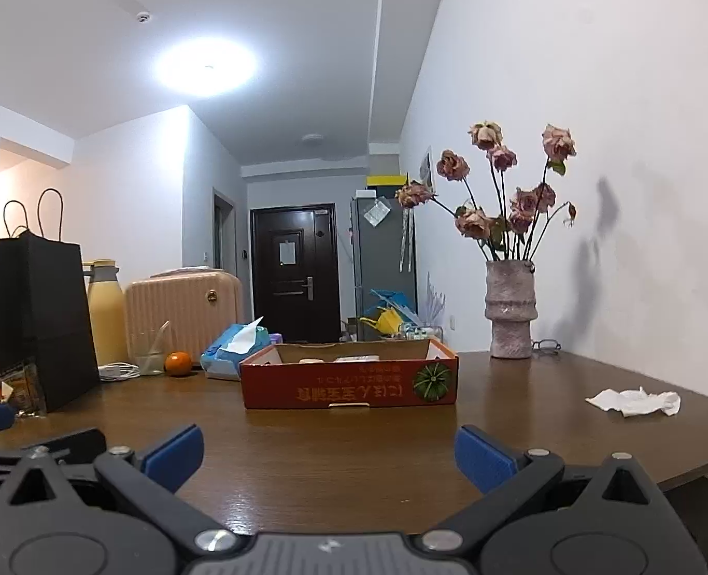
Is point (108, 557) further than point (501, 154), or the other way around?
point (501, 154)

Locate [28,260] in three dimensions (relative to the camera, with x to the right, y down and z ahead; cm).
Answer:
(-55.1, -6.9, 48.7)

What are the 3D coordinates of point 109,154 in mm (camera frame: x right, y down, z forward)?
(-2272, -1351, 2990)

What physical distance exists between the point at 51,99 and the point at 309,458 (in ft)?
11.81

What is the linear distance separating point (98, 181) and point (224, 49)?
175.5 cm

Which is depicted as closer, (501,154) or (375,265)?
(501,154)

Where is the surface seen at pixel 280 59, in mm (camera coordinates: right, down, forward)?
(-524, -1771, 2560)

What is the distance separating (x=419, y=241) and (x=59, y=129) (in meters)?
3.63

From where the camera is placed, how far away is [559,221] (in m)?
0.97

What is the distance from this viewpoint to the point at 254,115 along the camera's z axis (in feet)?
11.44

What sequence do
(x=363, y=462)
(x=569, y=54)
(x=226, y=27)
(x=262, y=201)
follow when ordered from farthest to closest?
(x=262, y=201)
(x=226, y=27)
(x=569, y=54)
(x=363, y=462)

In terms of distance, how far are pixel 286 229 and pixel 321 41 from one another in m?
3.08

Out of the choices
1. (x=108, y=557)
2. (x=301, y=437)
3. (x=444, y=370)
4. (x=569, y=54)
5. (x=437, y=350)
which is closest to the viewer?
(x=108, y=557)

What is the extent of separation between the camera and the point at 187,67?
2429mm

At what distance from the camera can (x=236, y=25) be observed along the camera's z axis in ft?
6.70

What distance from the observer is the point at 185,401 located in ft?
1.94

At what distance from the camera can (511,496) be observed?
0.215 ft

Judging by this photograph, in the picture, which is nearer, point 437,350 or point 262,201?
point 437,350

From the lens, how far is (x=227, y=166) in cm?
431.8

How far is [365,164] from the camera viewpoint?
4.99m

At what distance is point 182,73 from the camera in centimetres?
249.5

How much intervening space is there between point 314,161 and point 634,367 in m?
4.80

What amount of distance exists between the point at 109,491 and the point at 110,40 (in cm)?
294.4
